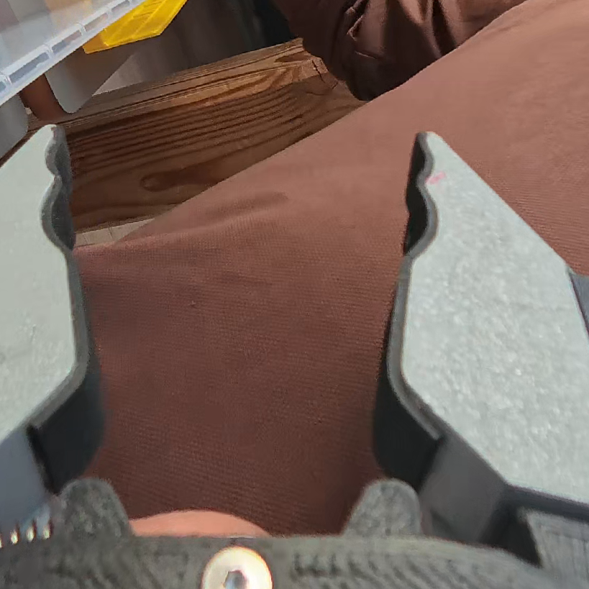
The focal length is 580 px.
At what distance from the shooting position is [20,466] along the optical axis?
68mm

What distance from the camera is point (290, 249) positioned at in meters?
0.245

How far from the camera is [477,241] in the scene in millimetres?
98

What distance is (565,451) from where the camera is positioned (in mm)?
72

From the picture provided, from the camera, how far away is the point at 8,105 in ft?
1.608

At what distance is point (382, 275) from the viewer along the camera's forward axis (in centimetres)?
22.7

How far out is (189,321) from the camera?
226mm

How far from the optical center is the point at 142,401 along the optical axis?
0.727 ft

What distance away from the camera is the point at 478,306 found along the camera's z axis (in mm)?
87
